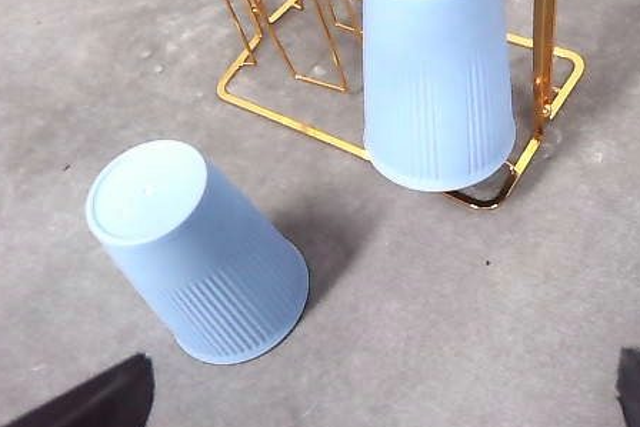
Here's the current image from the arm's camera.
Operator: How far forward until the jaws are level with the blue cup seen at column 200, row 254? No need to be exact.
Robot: Still 15 cm.
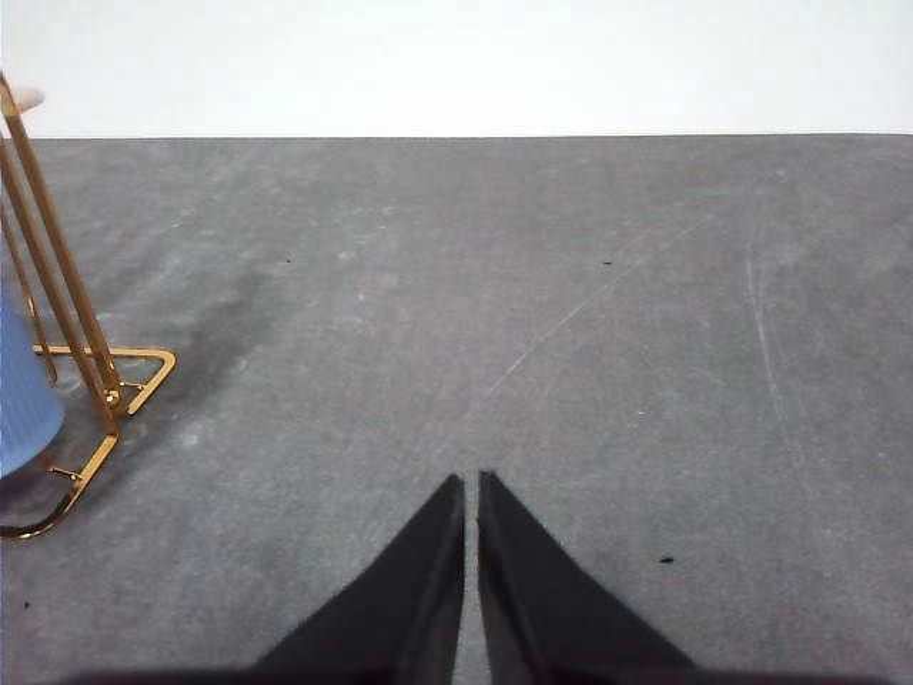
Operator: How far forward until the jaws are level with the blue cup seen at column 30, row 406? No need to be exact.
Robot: Still 13 cm.
